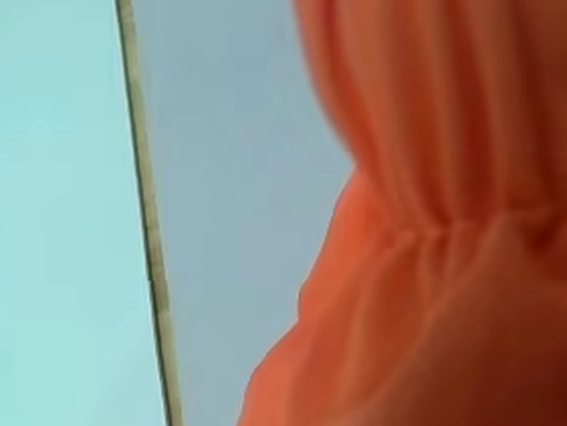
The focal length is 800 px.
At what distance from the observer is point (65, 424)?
31.2 cm

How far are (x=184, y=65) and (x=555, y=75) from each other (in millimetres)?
299

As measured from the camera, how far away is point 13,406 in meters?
0.33

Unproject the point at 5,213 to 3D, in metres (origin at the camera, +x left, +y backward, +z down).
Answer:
(0.129, -0.389, 0.000)

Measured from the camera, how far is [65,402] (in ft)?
1.04

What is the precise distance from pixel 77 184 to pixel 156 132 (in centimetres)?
4.5

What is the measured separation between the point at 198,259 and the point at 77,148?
104mm

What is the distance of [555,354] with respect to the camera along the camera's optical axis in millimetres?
69

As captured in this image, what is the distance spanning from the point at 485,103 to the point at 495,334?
0.075 ft

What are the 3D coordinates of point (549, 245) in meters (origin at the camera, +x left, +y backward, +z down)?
(-0.025, -0.073, 0.003)

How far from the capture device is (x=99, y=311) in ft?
1.07

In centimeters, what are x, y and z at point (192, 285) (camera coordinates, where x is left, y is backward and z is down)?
(3.4, -30.3, 2.7)

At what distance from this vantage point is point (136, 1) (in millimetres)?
402

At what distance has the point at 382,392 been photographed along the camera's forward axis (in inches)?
2.91

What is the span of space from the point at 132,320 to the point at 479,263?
0.26m

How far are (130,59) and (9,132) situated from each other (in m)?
0.08

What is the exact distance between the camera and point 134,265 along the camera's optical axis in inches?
12.82

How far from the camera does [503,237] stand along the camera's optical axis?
0.243 ft
